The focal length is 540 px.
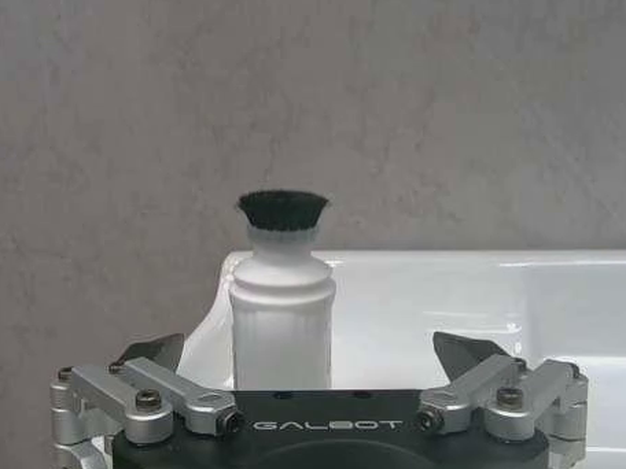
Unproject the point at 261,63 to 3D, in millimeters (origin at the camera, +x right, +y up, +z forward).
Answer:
(-37, 123, 385)

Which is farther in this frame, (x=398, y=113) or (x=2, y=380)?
(x=2, y=380)

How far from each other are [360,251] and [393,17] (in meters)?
0.17

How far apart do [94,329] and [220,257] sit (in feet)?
0.47

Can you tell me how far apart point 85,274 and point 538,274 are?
13.99 inches

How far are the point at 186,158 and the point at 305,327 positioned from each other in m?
0.26

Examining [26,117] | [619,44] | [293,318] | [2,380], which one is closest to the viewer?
[293,318]

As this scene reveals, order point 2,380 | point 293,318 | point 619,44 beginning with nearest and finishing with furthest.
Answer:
point 293,318, point 619,44, point 2,380

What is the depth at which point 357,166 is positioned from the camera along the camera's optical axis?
39.0 centimetres

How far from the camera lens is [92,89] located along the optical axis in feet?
1.35

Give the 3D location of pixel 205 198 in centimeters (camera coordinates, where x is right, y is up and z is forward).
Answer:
(-8.4, 2.9, 41.8)

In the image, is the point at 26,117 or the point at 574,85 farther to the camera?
the point at 26,117

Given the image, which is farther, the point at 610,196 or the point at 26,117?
the point at 26,117

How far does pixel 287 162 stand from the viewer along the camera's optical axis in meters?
0.40

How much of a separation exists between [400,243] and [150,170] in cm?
20.1

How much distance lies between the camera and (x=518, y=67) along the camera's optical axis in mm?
356

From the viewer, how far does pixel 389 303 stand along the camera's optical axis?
37.1 centimetres

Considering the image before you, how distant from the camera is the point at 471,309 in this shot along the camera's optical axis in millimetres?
360

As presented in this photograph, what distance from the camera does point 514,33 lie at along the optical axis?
35.1cm

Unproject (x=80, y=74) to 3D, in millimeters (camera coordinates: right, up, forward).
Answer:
(-184, 126, 412)

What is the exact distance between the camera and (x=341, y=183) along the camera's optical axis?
39.5 cm

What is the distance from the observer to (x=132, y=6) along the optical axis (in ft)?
1.28

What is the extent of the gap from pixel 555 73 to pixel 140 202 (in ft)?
1.03
